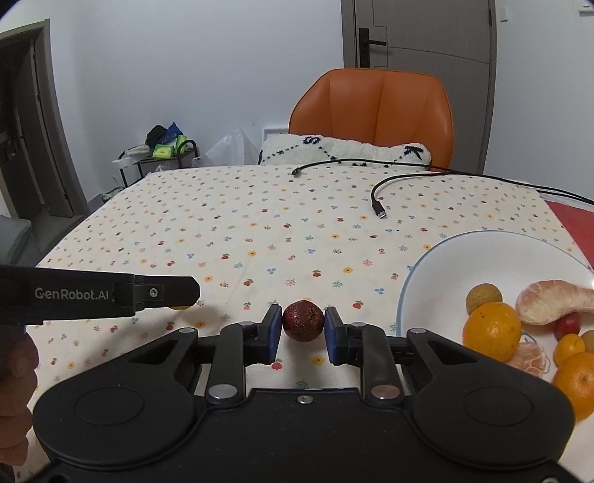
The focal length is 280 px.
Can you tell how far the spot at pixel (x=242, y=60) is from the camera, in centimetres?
136.0 centimetres
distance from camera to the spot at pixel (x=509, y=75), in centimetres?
93.4 centimetres
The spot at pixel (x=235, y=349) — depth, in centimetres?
7.7 centimetres
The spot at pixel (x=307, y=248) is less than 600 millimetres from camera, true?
Yes
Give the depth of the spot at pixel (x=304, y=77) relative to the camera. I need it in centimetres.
138.5 centimetres
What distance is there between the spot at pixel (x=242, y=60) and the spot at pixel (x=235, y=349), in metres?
1.753 metres
